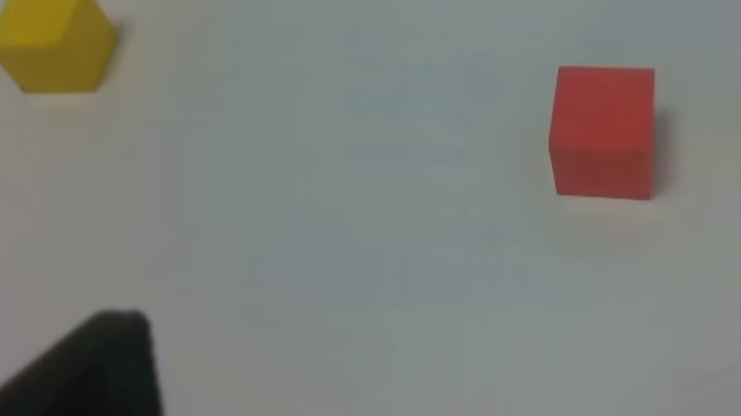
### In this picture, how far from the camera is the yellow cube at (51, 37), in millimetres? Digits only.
467

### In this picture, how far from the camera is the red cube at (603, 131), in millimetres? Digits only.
370

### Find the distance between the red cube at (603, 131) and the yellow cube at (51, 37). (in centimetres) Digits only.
27.5

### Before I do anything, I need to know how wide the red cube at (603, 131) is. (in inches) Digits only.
1.6

